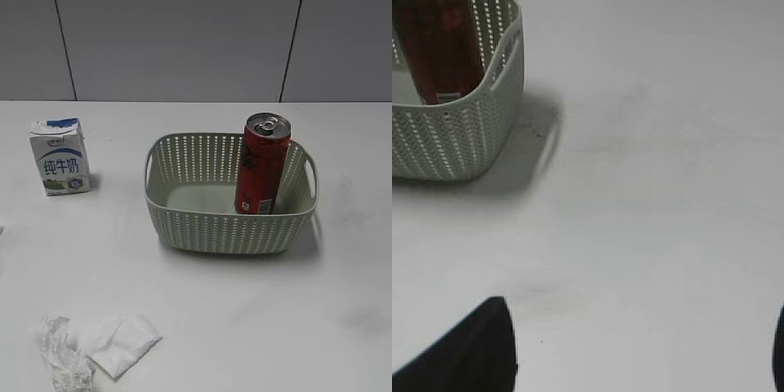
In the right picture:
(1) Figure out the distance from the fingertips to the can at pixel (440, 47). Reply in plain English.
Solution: Distance from the fingertips to the can at pixel (440, 47): 31.6 cm.
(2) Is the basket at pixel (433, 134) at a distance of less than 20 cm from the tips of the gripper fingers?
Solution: No.
